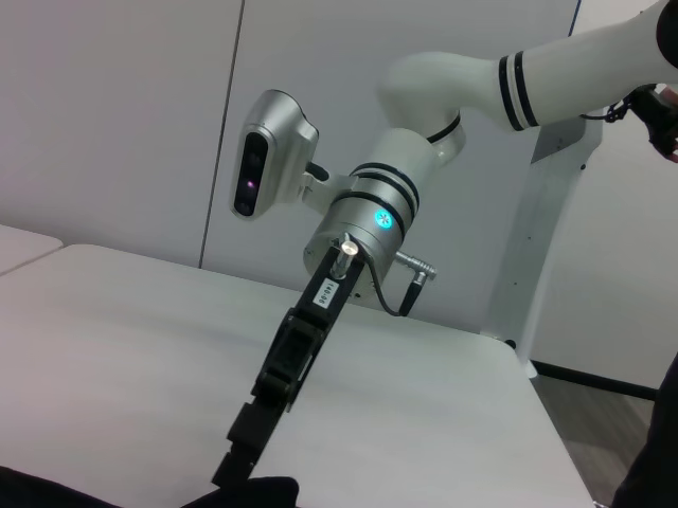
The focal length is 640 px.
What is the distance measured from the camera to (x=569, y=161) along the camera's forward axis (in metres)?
2.228

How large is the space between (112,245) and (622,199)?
8.633ft

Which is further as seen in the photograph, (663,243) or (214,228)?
(663,243)

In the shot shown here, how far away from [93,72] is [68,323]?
13.60 inches

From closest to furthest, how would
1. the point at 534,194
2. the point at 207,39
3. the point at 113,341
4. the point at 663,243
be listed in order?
the point at 113,341, the point at 207,39, the point at 534,194, the point at 663,243

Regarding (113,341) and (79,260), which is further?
(79,260)

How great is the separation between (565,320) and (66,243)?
2.726 metres

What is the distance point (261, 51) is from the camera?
0.773m

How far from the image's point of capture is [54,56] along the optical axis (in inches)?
30.97

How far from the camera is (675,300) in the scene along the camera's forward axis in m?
3.058

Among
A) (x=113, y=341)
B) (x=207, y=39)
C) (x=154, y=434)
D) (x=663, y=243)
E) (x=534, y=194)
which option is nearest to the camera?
(x=154, y=434)

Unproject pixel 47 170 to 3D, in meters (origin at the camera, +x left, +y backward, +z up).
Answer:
(0.361, -0.826, 0.110)

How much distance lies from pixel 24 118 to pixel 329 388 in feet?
1.737

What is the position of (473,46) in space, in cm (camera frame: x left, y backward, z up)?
(-16.5, -76.3, 24.9)

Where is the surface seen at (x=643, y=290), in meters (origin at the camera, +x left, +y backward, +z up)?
(-1.458, -3.051, -0.156)

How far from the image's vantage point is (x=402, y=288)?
842 mm

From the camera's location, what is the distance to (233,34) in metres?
0.770

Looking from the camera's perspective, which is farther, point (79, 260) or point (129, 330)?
point (79, 260)

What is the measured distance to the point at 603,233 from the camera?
297.8 cm

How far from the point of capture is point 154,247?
0.846 metres

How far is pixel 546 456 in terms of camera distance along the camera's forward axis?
21.51 inches

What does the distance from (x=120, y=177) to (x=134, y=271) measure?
13.2 centimetres

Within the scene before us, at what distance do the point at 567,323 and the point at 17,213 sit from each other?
2.779 metres
